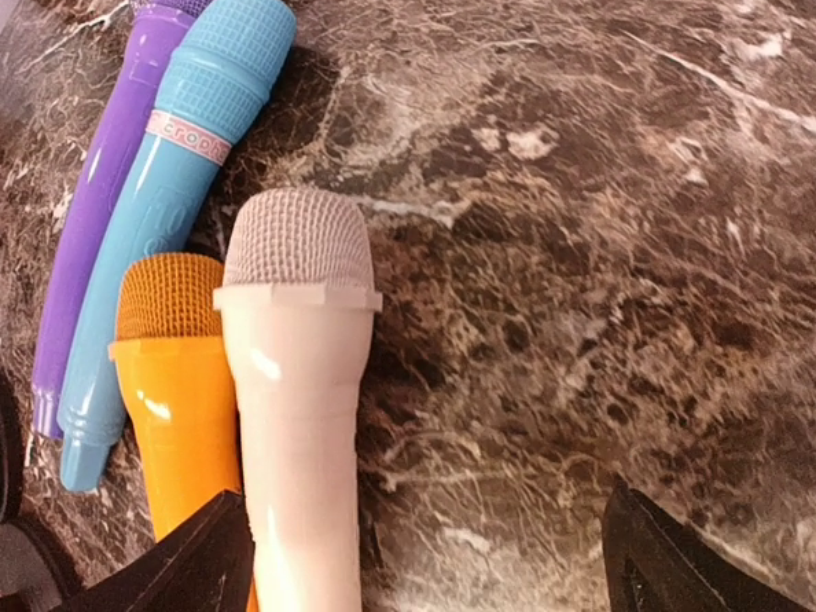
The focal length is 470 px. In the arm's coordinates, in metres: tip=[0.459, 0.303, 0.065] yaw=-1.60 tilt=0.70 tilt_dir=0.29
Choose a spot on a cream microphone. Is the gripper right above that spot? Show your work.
Cream microphone: at (297, 301)
Where the gripper would land: (467, 481)
Error right in the picture ≈ -0.034 m
Error up in the picture ≈ 0.051 m
Picture right, in the arm's axes = (cos(yaw), sin(yaw)) = (cos(-1.60), sin(-1.60)) = (-0.029, -1.000)
Picture up, in the arm's axes = (-sin(yaw), cos(yaw)) = (1.000, -0.029)
Move = error right * picture right + error up * picture up = -0.034 * (-0.029, -1.000) + 0.051 * (1.000, -0.029) = (0.052, 0.033) m
Target = tip + move = (0.459, 0.303) + (0.052, 0.033) = (0.511, 0.336) m
Length of the move = sqrt(0.052^2 + 0.033^2) = 0.062 m
Lined up (within 0.02 m)? 0.062 >= 0.02, so no
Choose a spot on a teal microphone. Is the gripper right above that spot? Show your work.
Teal microphone: at (224, 69)
Where the gripper would land: (467, 481)
Error right in the picture ≈ -0.079 m
Error up in the picture ≈ 0.140 m
Picture right, in the arm's axes = (cos(yaw), sin(yaw)) = (cos(-1.60), sin(-1.60)) = (-0.029, -1.000)
Picture up, in the arm's axes = (-sin(yaw), cos(yaw)) = (1.000, -0.029)
Move = error right * picture right + error up * picture up = -0.079 * (-0.029, -1.000) + 0.140 * (1.000, -0.029) = (0.142, 0.075) m
Target = tip + move = (0.459, 0.303) + (0.142, 0.075) = (0.601, 0.378) m
Length of the move = sqrt(0.142^2 + 0.075^2) = 0.161 m
Lined up (within 0.02 m)? 0.161 >= 0.02, so no
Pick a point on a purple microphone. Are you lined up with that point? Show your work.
Purple microphone: at (162, 21)
Where the gripper would land: (467, 481)
Error right in the picture ≈ -0.117 m
Error up in the picture ≈ 0.175 m
Picture right, in the arm's axes = (cos(yaw), sin(yaw)) = (cos(-1.60), sin(-1.60)) = (-0.029, -1.000)
Picture up, in the arm's axes = (-sin(yaw), cos(yaw)) = (1.000, -0.029)
Move = error right * picture right + error up * picture up = -0.117 * (-0.029, -1.000) + 0.175 * (1.000, -0.029) = (0.178, 0.112) m
Target = tip + move = (0.459, 0.303) + (0.178, 0.112) = (0.637, 0.415) m
Length of the move = sqrt(0.178^2 + 0.112^2) = 0.210 m
Lined up (within 0.02 m)? 0.210 >= 0.02, so no
